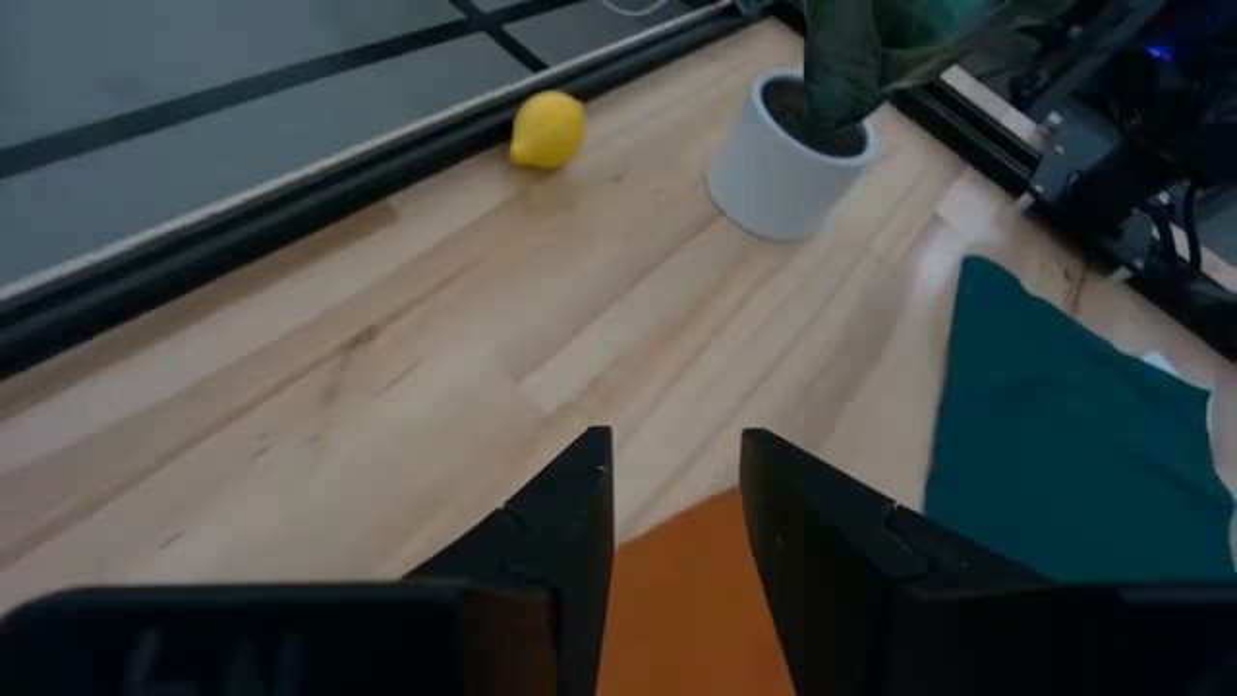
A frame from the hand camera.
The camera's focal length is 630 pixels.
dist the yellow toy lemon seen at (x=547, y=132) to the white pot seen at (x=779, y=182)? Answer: 15.2 centimeters
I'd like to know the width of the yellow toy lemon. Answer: 4.3 centimeters
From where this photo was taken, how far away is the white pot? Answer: 40.8 centimeters
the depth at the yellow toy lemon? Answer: 38.5 centimeters
